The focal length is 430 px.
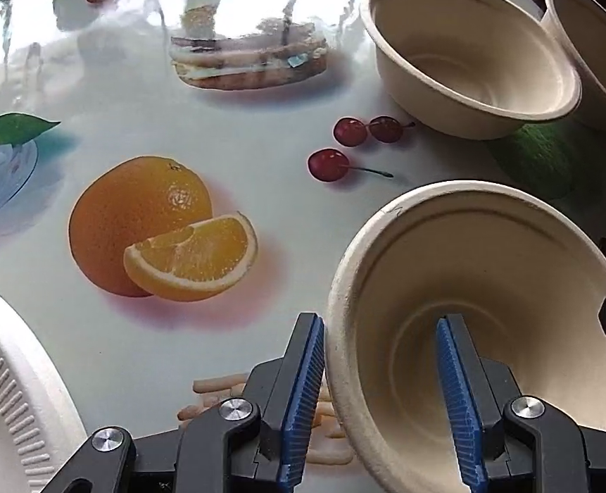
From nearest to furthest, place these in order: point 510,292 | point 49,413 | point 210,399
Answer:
point 49,413, point 210,399, point 510,292

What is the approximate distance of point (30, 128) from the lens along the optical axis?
0.182 metres

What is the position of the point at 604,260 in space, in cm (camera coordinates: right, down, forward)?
(12.6, 0.8, 15.1)

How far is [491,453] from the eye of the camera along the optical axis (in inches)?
2.73

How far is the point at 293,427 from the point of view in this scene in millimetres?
81

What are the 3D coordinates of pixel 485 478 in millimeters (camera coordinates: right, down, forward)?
(30, 42, 64)

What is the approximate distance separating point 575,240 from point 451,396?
0.107 meters

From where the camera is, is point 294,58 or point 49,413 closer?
point 49,413

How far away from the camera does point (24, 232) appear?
0.162 metres

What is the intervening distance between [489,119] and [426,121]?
39mm

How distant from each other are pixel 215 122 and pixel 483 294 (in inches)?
5.87

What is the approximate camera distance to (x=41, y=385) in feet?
0.389

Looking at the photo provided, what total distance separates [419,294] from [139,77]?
6.95 inches

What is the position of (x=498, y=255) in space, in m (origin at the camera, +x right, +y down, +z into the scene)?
(0.082, 0.004, 0.169)

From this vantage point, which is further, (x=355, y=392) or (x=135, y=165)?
(x=135, y=165)

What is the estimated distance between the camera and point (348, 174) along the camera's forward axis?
20.4 centimetres

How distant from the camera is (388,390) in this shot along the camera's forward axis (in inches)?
5.93

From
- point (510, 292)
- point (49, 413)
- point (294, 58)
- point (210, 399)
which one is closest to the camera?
point (49, 413)

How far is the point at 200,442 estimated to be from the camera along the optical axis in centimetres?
7.5

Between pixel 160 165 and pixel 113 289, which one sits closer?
pixel 113 289

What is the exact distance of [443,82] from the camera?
24.4cm

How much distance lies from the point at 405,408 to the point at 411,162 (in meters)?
0.124

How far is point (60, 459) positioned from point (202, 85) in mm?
182
